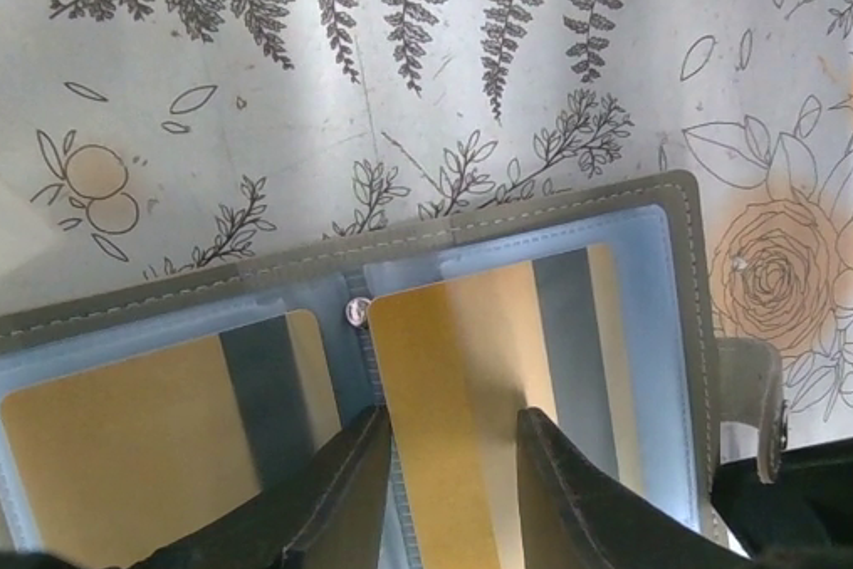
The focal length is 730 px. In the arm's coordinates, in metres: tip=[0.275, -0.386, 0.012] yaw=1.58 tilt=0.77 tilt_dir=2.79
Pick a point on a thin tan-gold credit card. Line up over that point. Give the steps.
Thin tan-gold credit card: at (499, 339)
Where the gripper would land: (455, 420)
Gap right in the image ~ 0.009 m
Gap up in the image ~ 0.017 m
Image right, in the arm's axes = (cos(yaw), sin(yaw)) = (cos(1.58), sin(1.58)) = (-0.009, 1.000)
Image up, in the arm's axes = (-sin(yaw), cos(yaw)) = (-1.000, -0.009)
Move = gap right * image right + gap up * image up = 0.009 * (-0.009, 1.000) + 0.017 * (-1.000, -0.009) = (-0.017, 0.009) m
Target = tip + move = (0.275, -0.386) + (-0.017, 0.009) = (0.258, -0.377) m
Length of the move = sqrt((-0.017)**2 + 0.009**2) = 0.019 m
Already lined up (within 0.02 m)? 0.019 < 0.02, so yes
